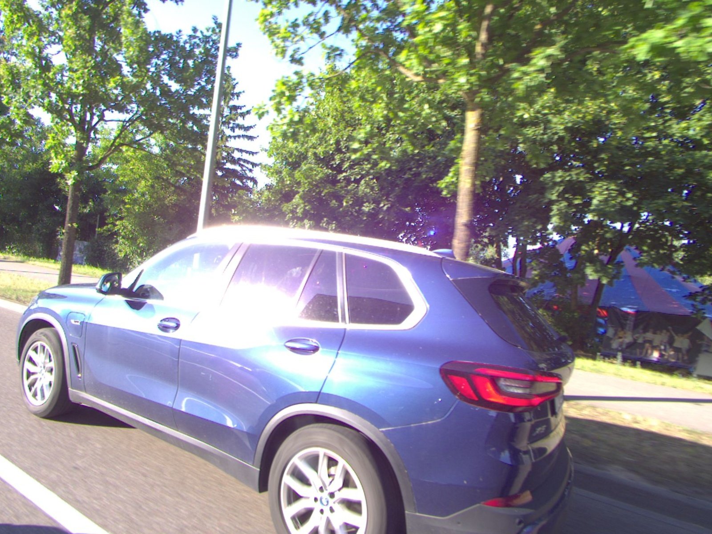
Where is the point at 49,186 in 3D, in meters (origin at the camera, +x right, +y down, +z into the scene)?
(-20.92, -5.31, 29.17)

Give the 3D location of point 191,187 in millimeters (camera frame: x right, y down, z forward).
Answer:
(-9495, -4379, 24959)

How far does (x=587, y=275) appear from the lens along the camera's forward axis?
13273mm

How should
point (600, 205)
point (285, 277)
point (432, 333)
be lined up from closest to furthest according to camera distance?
point (432, 333) < point (285, 277) < point (600, 205)

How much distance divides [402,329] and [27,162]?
35300mm

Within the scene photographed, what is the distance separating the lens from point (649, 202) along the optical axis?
1143 cm

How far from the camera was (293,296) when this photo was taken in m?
2.94

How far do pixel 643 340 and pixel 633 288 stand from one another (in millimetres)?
7905

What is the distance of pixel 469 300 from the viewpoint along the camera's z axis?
222 cm

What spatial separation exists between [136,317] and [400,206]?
11.0m

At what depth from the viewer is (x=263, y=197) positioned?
21491 millimetres

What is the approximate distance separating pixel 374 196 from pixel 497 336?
1418 centimetres

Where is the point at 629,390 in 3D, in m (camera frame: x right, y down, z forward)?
(4.71, 2.05, 7.74)

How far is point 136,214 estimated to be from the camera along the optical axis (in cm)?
2285

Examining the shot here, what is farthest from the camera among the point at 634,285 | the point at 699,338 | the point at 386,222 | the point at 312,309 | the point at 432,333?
the point at 634,285

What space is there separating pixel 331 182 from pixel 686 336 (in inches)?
533

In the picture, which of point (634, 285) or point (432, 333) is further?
point (634, 285)

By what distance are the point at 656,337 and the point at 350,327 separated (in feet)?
55.6

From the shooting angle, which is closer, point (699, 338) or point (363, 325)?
point (363, 325)

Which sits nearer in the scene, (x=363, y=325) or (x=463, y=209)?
(x=363, y=325)

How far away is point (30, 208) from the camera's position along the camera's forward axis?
93.9 ft

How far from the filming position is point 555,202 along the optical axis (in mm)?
11904

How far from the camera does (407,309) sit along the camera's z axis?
2252 mm
